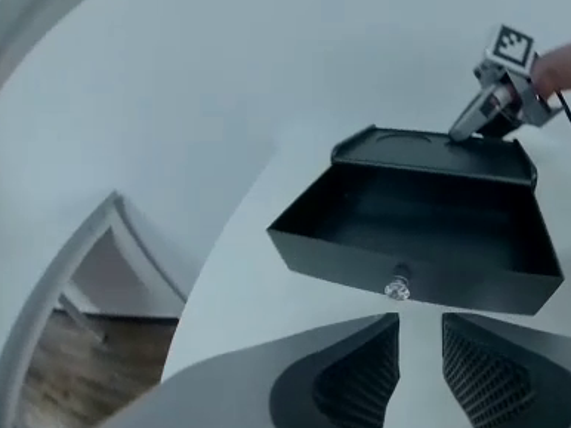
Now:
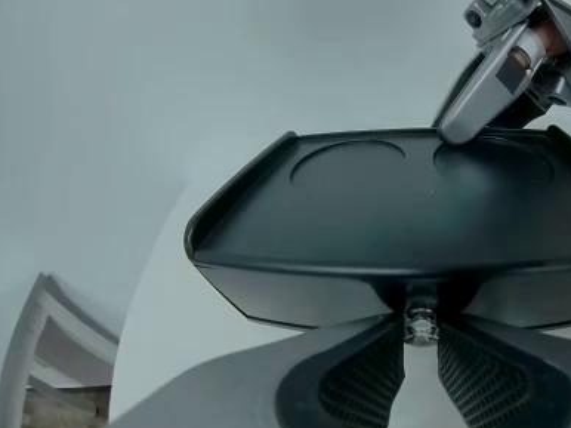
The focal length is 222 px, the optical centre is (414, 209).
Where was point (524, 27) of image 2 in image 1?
[497, 84]
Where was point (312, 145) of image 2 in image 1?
[382, 133]
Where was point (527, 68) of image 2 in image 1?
[496, 105]
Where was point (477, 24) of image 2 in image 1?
[479, 77]
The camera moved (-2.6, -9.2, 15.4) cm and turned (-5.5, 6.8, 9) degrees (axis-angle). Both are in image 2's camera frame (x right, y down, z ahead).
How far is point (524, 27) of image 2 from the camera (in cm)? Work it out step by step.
In image 1: (497, 84)
Lens distortion: too large to triangulate
Depth by eye ≈ 12.6 cm
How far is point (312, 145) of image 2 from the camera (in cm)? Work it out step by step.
In image 1: (382, 133)
Lens distortion: too large to triangulate
Depth by eye ≈ 16.9 cm
